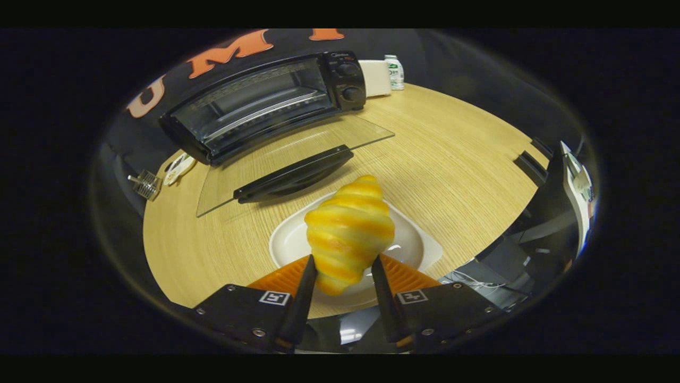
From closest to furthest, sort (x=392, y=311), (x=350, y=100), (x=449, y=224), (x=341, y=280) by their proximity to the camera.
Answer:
1. (x=392, y=311)
2. (x=341, y=280)
3. (x=449, y=224)
4. (x=350, y=100)

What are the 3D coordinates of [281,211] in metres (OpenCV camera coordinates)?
(-0.086, 0.021, 0.226)

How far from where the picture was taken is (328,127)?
295 millimetres

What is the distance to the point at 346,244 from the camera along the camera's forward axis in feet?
0.374

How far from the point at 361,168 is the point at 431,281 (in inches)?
7.57

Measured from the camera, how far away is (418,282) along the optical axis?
88 mm

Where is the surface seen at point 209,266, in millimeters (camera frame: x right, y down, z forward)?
(-217, 126, 194)

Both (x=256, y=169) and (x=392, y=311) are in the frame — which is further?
(x=256, y=169)

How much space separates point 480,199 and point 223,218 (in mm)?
394

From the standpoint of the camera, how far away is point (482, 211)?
0.588 ft

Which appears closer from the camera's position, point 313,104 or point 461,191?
point 461,191

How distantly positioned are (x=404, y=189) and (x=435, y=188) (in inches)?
1.79

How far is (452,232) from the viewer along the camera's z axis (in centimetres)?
17.5

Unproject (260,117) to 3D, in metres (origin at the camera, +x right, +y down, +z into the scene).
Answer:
(-0.153, -0.169, 0.256)

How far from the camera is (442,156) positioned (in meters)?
0.233

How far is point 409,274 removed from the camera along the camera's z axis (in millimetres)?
99

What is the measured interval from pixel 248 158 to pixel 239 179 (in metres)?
0.056

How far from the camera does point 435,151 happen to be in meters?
0.240

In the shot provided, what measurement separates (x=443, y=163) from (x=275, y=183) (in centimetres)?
23.2

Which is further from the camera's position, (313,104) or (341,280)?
(313,104)

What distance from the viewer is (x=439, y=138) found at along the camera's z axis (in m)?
0.252

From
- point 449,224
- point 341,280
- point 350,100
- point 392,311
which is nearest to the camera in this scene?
point 392,311
